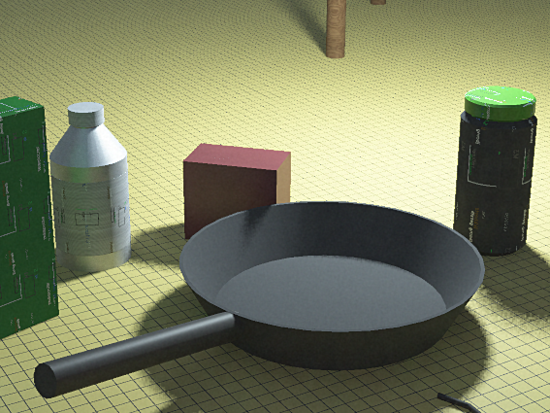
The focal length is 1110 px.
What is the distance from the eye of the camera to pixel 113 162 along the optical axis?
93.3cm

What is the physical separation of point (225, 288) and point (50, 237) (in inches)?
6.04

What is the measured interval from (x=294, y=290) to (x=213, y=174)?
0.458 feet

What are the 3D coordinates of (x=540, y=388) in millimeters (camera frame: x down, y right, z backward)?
(128, 188, -790)

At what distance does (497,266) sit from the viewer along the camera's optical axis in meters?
0.973

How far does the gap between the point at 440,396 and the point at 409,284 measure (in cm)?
17.2

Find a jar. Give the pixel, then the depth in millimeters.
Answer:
[495,168], 955 millimeters

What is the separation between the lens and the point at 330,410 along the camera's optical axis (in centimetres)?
76.2

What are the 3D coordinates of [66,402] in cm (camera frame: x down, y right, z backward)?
(13.5, -14.4, -76.9)

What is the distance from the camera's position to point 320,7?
1941mm

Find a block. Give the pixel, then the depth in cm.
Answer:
(232, 182), 98.9 cm

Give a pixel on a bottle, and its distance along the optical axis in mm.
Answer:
(90, 193), 932 mm

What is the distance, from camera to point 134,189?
113.6 cm

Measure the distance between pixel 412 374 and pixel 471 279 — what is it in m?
0.107

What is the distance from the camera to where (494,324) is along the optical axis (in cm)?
87.7

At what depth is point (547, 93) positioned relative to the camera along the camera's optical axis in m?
1.459

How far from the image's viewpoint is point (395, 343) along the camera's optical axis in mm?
796
